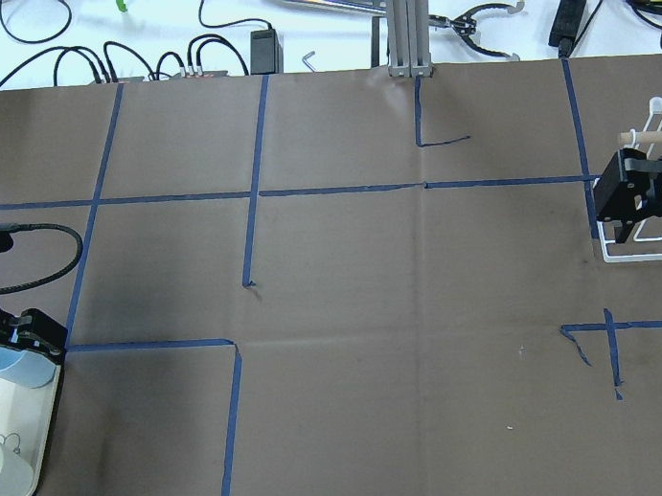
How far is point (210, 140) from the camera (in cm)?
104.3
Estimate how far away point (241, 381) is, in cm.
86.9
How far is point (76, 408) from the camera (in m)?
0.87
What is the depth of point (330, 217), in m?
0.97
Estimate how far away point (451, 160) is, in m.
1.00
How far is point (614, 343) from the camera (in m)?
0.86
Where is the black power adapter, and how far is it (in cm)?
(265, 51), 120.8 cm
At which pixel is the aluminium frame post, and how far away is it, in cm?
(408, 52), 102.7 cm
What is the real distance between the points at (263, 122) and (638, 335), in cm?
64.9
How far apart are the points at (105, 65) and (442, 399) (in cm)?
86.4
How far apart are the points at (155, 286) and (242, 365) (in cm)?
18.6
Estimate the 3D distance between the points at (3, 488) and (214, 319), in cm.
31.7
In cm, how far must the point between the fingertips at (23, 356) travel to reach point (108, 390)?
11.4
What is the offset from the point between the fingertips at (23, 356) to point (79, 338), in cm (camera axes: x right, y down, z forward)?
1.1, -2.3, 11.5
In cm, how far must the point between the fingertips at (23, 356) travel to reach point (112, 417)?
12.9
